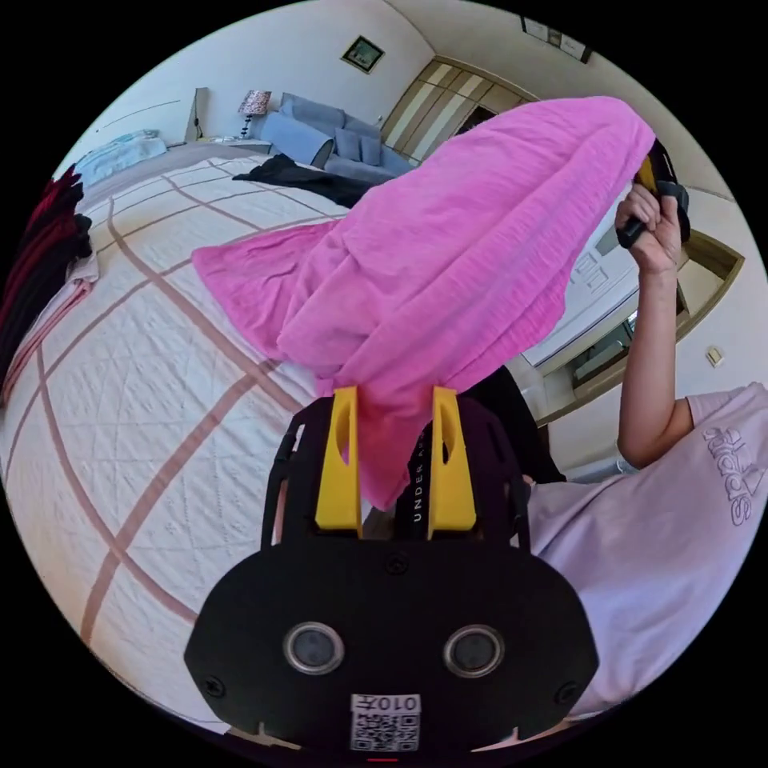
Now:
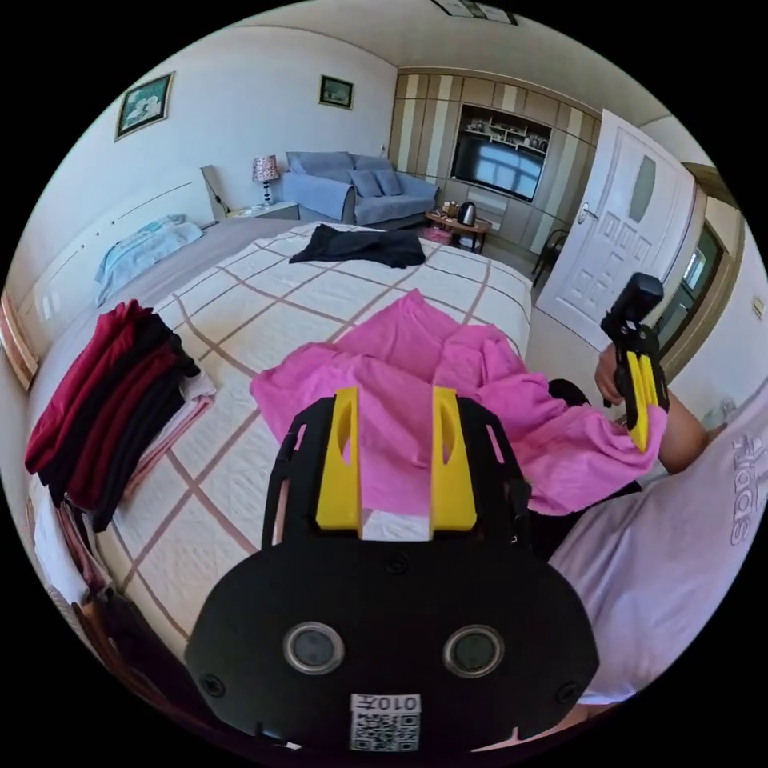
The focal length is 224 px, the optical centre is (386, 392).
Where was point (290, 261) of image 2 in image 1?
[234, 178]
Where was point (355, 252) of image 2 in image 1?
[303, 182]
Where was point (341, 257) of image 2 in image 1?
[287, 183]
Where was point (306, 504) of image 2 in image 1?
on the gripper
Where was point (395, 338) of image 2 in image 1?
[310, 251]
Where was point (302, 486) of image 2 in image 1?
on the gripper
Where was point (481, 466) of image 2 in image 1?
on the gripper
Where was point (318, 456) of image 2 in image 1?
on the gripper
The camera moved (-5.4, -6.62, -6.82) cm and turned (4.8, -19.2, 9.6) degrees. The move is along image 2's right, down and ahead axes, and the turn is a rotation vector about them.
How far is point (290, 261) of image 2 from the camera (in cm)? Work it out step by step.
Match in image 1: (234, 178)
Lens distortion: too large to triangulate
Depth by eye ≈ 55.3 cm
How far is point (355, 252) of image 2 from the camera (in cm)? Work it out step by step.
Match in image 1: (303, 182)
Lens distortion: too large to triangulate
Depth by eye ≈ 56.8 cm
